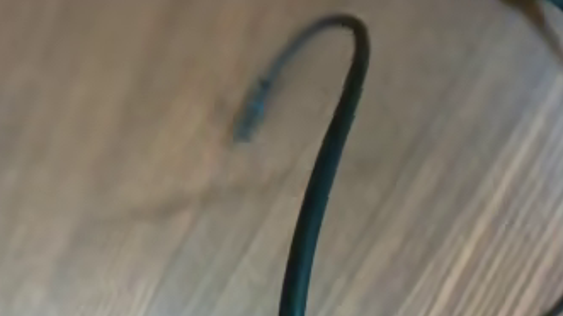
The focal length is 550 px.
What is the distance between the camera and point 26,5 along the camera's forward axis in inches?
10.75

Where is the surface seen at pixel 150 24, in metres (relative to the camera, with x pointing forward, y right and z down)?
(0.265, -0.062, -0.062)

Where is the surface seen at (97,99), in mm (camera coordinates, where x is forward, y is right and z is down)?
(268, -88, -28)

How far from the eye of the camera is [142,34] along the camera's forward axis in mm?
266

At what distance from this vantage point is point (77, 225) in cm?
26.8

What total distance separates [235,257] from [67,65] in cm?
12.3

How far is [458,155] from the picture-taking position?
0.248 m

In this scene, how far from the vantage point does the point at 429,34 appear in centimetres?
25.0

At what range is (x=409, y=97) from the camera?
0.822 feet

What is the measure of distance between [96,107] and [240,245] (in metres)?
0.096

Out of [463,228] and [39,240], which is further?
[39,240]

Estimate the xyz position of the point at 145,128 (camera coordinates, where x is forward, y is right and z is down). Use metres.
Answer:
(0.265, -0.065, -0.014)

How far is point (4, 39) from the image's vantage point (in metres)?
0.274

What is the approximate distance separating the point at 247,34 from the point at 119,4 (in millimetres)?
63

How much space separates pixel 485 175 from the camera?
24.6 centimetres

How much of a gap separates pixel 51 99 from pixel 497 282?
227 mm

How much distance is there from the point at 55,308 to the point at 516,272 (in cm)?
22.0

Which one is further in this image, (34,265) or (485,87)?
(34,265)

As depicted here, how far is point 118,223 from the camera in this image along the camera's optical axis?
26.5 centimetres

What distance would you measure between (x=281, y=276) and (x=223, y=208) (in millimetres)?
42

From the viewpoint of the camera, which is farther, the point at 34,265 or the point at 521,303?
the point at 34,265
